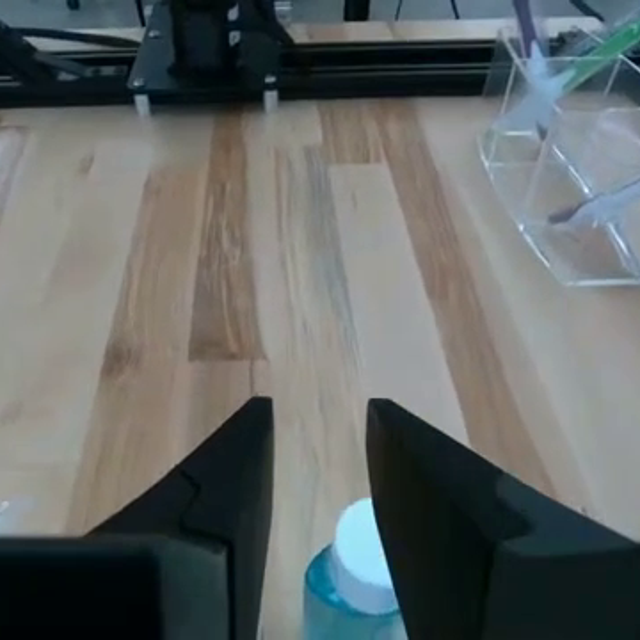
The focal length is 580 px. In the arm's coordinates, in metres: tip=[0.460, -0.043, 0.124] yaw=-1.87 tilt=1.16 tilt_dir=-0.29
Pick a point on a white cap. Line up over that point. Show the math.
White cap: at (358, 566)
Spot straight below the gripper: (309, 574)
Offset right in the image ≈ 0.011 m
Offset up in the image ≈ -0.008 m
Image right, in the arm's axes = (cos(yaw), sin(yaw)) = (cos(-1.87), sin(-1.87)) = (-0.295, -0.956)
Image up, in the arm's axes = (-sin(yaw), cos(yaw)) = (0.956, -0.295)
Move = offset right · image right + offset up · image up = 0.011 · (-0.295, -0.956) + (-0.008) · (0.956, -0.295) = (-0.011, -0.008) m
New position = tip + move = (0.460, -0.043) + (-0.011, -0.008) = (0.449, -0.051) m
Length of the move = √((-0.011)² + (-0.008)²) = 0.014 m
Lined up to begin with (within 0.02 m)? 0.014 < 0.02, so yes
